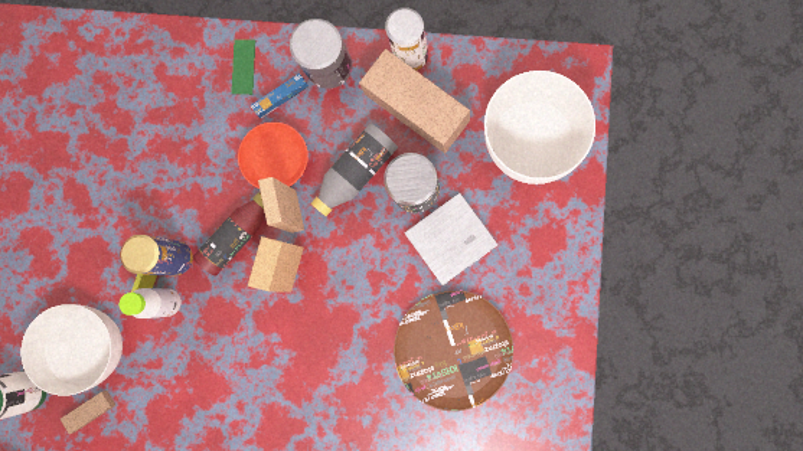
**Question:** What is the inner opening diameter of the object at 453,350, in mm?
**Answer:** 174 mm.

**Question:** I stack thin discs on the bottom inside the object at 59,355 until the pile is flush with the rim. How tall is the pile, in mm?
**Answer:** 48 mm.

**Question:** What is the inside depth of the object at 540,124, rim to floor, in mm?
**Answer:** 110 mm.

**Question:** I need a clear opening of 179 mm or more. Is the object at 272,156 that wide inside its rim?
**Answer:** No.

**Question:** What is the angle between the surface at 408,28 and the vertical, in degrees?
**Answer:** 90°.

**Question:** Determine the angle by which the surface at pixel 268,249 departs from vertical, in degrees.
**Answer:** 90°.

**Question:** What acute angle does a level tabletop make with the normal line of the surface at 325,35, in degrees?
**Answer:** 90°.

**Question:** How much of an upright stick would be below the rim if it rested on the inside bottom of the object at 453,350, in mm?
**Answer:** 11 mm.

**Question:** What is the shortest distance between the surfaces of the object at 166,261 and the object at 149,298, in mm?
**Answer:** 20 mm.

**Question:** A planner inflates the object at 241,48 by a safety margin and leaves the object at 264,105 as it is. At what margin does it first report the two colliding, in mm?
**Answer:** 20 mm.

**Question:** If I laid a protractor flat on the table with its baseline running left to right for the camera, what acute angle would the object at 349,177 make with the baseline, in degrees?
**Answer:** 49°.

